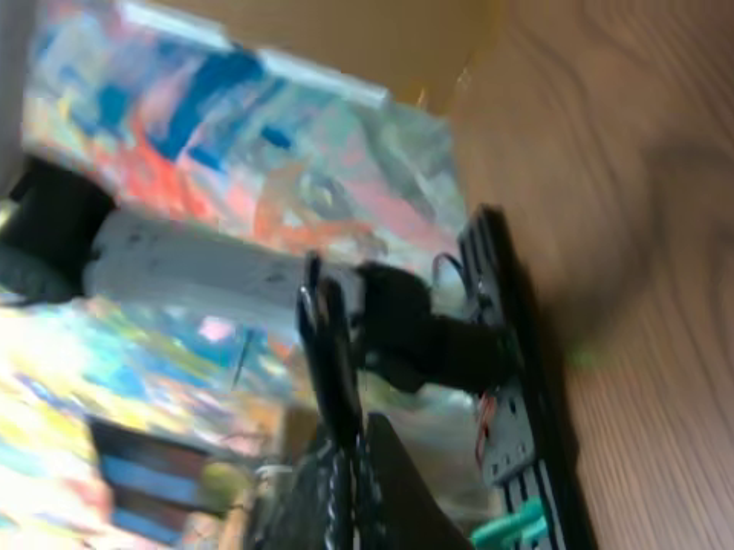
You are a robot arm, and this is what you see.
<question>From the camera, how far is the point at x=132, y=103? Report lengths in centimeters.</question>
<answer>It's about 88.3cm away.</answer>
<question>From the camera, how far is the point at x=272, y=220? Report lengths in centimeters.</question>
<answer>It's about 107.6cm away.</answer>
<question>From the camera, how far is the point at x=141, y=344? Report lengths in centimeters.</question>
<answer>It's about 139.9cm away.</answer>
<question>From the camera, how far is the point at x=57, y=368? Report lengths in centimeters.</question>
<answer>It's about 147.6cm away.</answer>
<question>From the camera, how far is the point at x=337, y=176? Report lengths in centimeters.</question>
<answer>It's about 99.9cm away.</answer>
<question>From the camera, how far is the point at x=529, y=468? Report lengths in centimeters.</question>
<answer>It's about 37.1cm away.</answer>
